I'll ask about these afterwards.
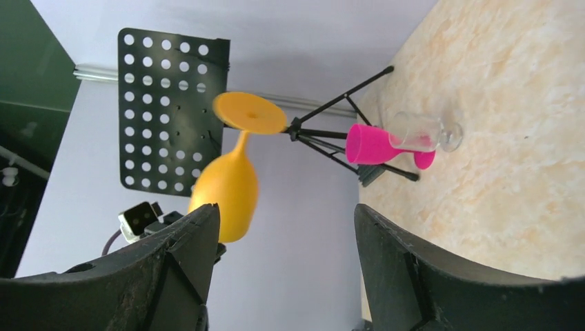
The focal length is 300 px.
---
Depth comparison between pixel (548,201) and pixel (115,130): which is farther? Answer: pixel (115,130)
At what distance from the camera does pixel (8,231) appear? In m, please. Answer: 2.174
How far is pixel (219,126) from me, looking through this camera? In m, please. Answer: 0.727
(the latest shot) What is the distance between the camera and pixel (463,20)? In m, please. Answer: 0.571
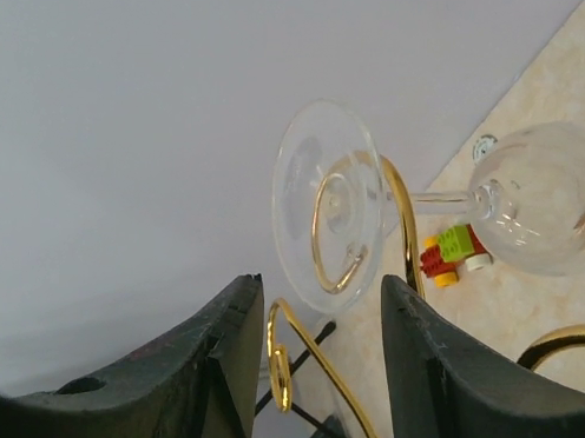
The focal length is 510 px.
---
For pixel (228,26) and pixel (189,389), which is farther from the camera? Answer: pixel (228,26)
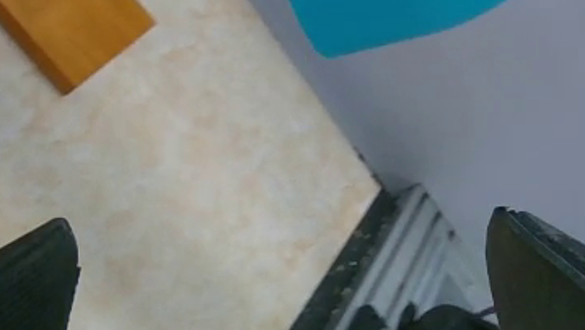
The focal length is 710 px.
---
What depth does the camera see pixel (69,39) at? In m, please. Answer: 0.544
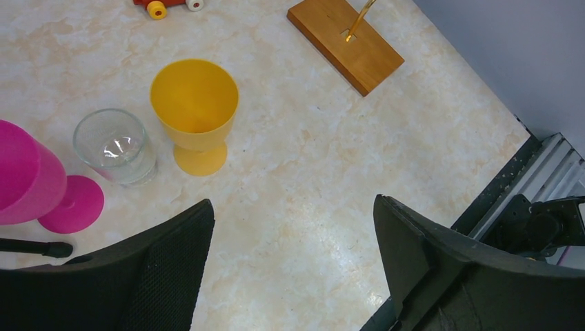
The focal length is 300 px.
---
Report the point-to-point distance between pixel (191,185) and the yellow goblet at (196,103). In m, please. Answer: 0.124
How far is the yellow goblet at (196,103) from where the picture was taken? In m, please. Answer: 0.359
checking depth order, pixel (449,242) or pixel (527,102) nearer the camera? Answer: pixel (449,242)
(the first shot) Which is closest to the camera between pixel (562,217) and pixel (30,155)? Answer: pixel (562,217)
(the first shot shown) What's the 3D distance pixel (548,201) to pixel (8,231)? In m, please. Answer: 3.041
